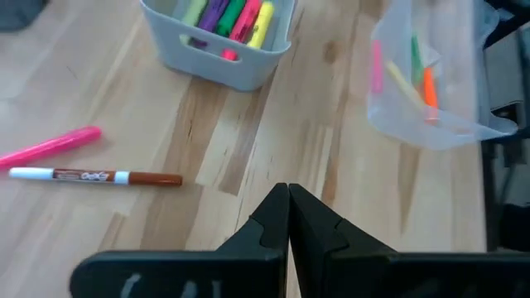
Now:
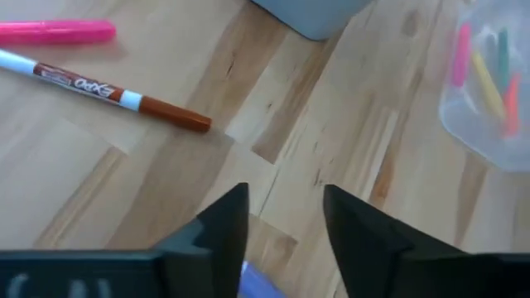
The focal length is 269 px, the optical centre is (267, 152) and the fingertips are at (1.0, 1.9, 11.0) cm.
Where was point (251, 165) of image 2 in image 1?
[220, 201]
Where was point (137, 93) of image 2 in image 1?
[125, 172]
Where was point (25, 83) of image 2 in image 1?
[47, 186]
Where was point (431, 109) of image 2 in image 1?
[360, 117]
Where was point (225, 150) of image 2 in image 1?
[198, 195]
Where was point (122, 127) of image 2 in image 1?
[120, 198]
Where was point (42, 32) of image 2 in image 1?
[53, 147]
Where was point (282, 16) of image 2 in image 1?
[222, 80]
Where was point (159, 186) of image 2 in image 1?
[155, 233]
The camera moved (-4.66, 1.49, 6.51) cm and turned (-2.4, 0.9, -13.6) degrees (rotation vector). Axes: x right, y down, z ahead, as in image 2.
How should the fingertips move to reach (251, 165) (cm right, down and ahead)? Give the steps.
Same point in image 1: (220, 201)
Lens distortion: small
With the camera's turn undone = (220, 201) rotated by (2.4, -0.9, 13.6) degrees = (207, 177)
Parallax in x = 207 - 251 = -44 px
Pixels from centre = 207 - 267 = -60 px
Depth = (focal length * move right - pixels from centre * move ahead) / parallax = (269 * (-4.66) - (-60) * 6.51) / (-44) = (-1253.54 - (-390.6)) / (-44) = -862.94 / (-44) = 19.6 cm
Right of the camera = (x - centre x) * depth / focal length = (251 - 267) * 19.6 / 269 = -1.2 cm
Down from the camera = (y - centre y) * depth / focal length = (165 - 152) * 19.6 / 269 = 0.9 cm
From the fingertips = (right, down, depth) - fingertips = (-1.2, 0.9, 19.6) - (1.0, 1.9, 11.0) = (-2.2, -1.0, 8.6) cm
Between the fingers? no
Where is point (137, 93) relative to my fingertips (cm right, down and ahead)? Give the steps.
Same point in image 1: (125, 172)
Lens distortion: small
With the camera's turn undone = (125, 172) rotated by (2.4, -0.9, 13.6) degrees = (120, 126)
Parallax in y = 126 - 93 = 33 px
Pixels from centre = 126 - 152 = -26 px
Depth = (focal length * move down - pixels from centre * move ahead) / parallax = (269 * 1.49 - (-26) * 6.51) / 33 = (400.81 - (-169.26)) / 33 = 570.07 / 33 = 17.3 cm
Right of the camera = (x - centre x) * depth / focal length = (137 - 267) * 17.3 / 269 = -8.4 cm
Down from the camera = (y - centre y) * depth / focal length = (93 - 152) * 17.3 / 269 = -3.8 cm
From the fingertips = (right, down, depth) - fingertips = (-8.4, -3.8, 17.3) - (1.0, 1.9, 11.0) = (-9.4, -5.7, 6.3) cm
Between the fingers? no
